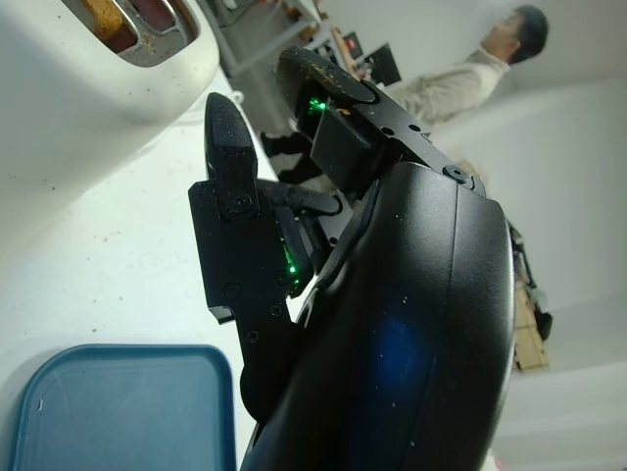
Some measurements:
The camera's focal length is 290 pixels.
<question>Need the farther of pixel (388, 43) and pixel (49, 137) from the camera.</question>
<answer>Farther: pixel (388, 43)</answer>
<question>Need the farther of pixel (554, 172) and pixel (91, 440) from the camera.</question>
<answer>Farther: pixel (554, 172)</answer>
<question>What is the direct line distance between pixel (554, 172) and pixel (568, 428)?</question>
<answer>2.46 m</answer>
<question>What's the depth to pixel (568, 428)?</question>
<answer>Approximately 2.73 m.</answer>
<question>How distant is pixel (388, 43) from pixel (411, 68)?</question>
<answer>That's roughly 0.38 m.</answer>
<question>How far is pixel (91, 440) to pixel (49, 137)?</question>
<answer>Around 0.19 m.</answer>
